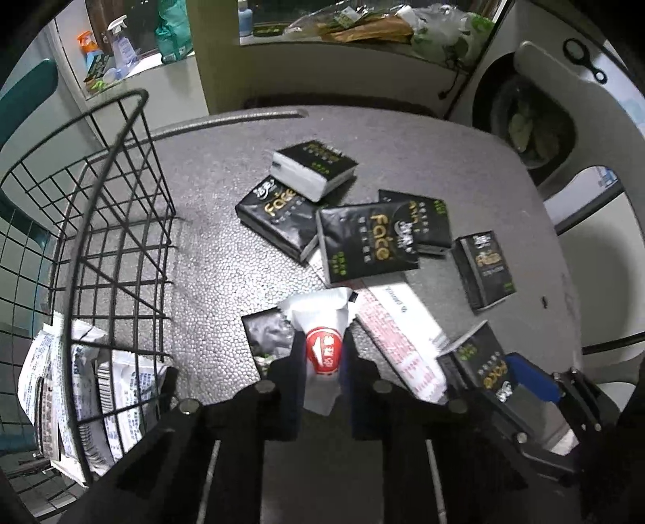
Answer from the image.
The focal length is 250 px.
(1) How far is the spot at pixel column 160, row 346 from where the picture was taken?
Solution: 147 millimetres or so.
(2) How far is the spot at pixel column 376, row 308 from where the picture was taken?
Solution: 165 millimetres or so.
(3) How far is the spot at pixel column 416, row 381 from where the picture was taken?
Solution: 150 millimetres or so.
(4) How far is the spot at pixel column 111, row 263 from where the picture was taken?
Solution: 163 millimetres or so.
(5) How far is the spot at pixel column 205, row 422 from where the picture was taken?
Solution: 66 millimetres or so.
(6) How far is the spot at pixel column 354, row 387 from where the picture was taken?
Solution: 84 millimetres or so.
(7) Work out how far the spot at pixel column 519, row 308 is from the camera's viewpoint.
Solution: I'd say 188 millimetres.
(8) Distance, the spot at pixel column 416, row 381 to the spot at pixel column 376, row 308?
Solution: It's about 59 millimetres.
